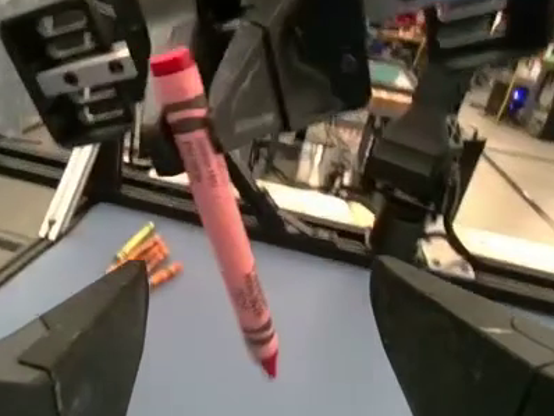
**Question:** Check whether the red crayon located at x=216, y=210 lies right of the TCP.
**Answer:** No.

